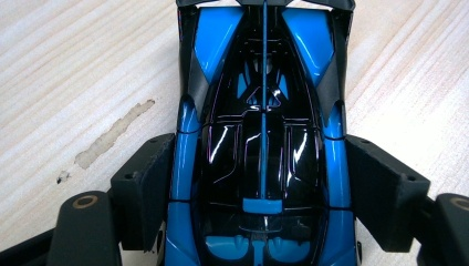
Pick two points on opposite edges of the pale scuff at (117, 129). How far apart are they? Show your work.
Actual size ≈ 4.6 cm
Endpoints: (78, 165), (152, 99)
Apparent size = √((152 − 78)² + (165 − 99)²) = 99 px
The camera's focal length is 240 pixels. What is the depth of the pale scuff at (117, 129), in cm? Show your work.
Distance from the camera = focal length × actual size / apparent size = 240 × 4.6 / 99 = 11.2 cm
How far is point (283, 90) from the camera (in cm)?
7.4
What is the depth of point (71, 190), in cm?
10.9
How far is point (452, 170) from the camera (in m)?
0.105
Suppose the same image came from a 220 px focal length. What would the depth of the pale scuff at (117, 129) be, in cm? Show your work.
Distance from the camera = focal length × actual size / apparent size = 220 × 4.6 / 99 = 10.2 cm
